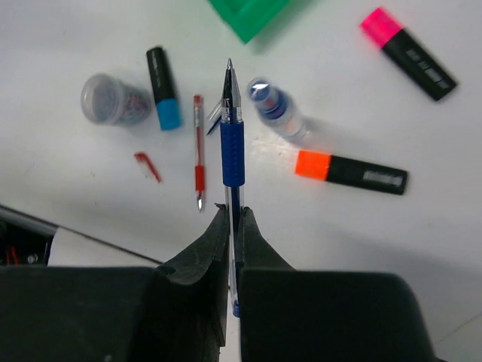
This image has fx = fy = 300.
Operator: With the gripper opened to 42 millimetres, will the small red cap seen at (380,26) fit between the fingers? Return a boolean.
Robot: true
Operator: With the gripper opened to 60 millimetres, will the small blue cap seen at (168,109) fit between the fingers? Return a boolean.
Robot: true
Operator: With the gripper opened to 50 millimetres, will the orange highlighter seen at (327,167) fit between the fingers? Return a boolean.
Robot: true
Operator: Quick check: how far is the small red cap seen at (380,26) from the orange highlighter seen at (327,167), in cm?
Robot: 14.3 centimetres
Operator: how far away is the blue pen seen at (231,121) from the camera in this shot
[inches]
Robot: 4.9 inches
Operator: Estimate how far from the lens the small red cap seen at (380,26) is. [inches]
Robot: 10.9 inches
